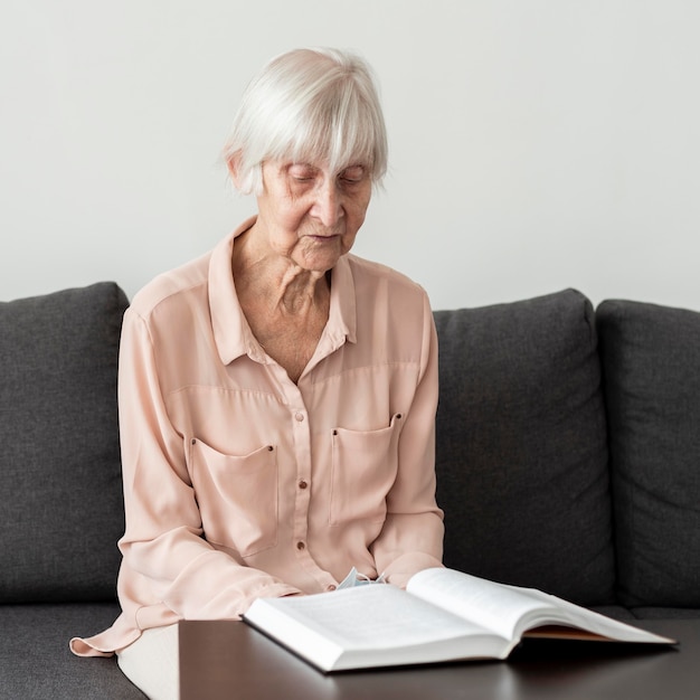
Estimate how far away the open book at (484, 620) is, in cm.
155.2
